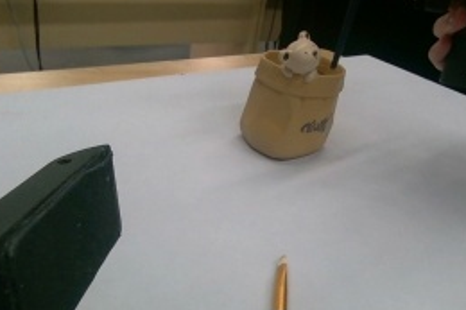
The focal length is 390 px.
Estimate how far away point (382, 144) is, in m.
0.41
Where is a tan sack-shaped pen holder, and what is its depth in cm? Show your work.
Location: (287, 119)
Edges: (250, 93), (333, 118)
Apparent size = sqrt((333 - 250)^2 + (118 - 93)^2) = 87 px
Physical size: about 7.5 cm
Depth = focal length * physical size / apparent size = 390 * 7.5 / 87 = 33.6 cm
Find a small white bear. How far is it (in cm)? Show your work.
Location: (300, 56)
Edges: (280, 56), (318, 56)
Apparent size = 318 - 280 = 38 px
Physical size: about 2.8 cm
Depth = focal length * physical size / apparent size = 390 * 2.8 / 38 = 28.7 cm
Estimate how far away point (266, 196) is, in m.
0.29
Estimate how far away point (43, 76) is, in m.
0.45
